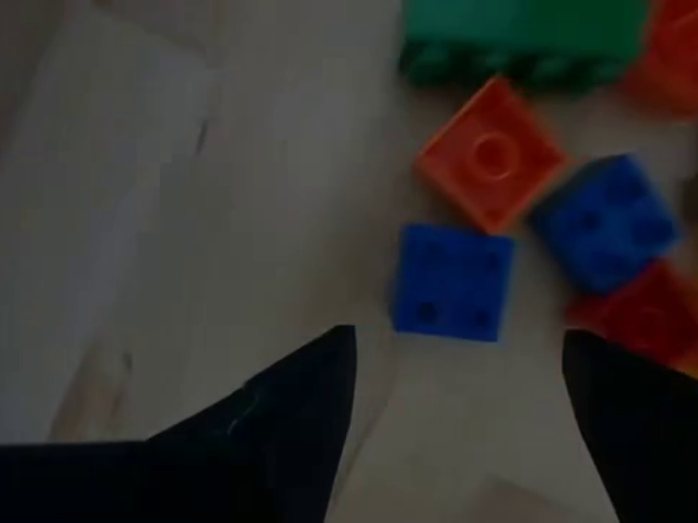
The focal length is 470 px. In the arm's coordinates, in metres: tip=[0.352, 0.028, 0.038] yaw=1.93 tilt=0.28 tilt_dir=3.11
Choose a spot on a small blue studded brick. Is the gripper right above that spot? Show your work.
Small blue studded brick: pixel (455, 262)
Spot straight below the gripper: (445, 318)
Error right in the image ≈ 0.003 m
Error up in the image ≈ 0.016 m
Image right, in the arm's axes = (cos(yaw), sin(yaw)) = (cos(1.93), sin(1.93)) = (-0.352, 0.936)
Image up, in the arm's axes = (-sin(yaw), cos(yaw)) = (-0.936, -0.352)
Move = error right · image right + error up · image up = 0.003 · (-0.352, 0.936) + 0.016 · (-0.936, -0.352) = (-0.016, -0.003) m
New position = tip + move = (0.352, 0.028) + (-0.016, -0.003) = (0.336, 0.025) m
Distance to move = √((-0.016)² + (-0.003)²) = 0.016 m
Lined up (within 0.02 m)? 0.016 < 0.02, so yes
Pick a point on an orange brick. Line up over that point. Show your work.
Orange brick: pixel (492, 159)
Spot straight below the gripper: (445, 318)
Error right in the image ≈ 0.013 m
Error up in the image ≈ 0.045 m
Image right, in the arm's axes = (cos(yaw), sin(yaw)) = (cos(1.93), sin(1.93)) = (-0.352, 0.936)
Image up, in the arm's axes = (-sin(yaw), cos(yaw)) = (-0.936, -0.352)
Move = error right · image right + error up · image up = 0.013 · (-0.352, 0.936) + 0.045 · (-0.936, -0.352) = (-0.047, -0.004) m
New position = tip + move = (0.352, 0.028) + (-0.047, -0.004) = (0.305, 0.024) m
Distance to move = √((-0.047)² + (-0.004)²) = 0.047 m
Lined up before moving (within 0.02 m)? 0.047 ≥ 0.02, so no
